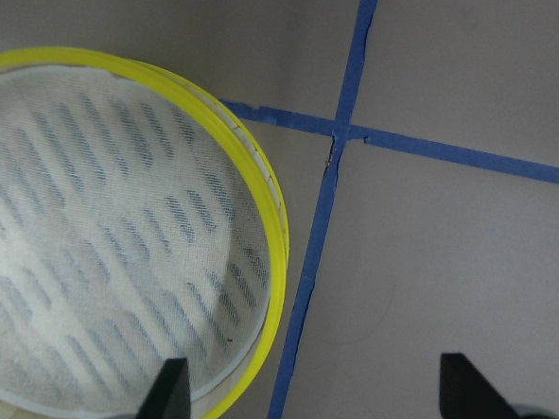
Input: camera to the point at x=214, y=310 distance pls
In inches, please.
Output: Approx. 10.3 in
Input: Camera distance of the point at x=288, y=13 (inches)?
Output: Approx. 9.8 in
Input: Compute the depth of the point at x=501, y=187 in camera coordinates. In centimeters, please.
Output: Approx. 27.0 cm
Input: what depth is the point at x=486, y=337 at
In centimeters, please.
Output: Approx. 29.3 cm
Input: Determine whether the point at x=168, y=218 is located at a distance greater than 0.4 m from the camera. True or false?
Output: False
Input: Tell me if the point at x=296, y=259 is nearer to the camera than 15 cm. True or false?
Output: False
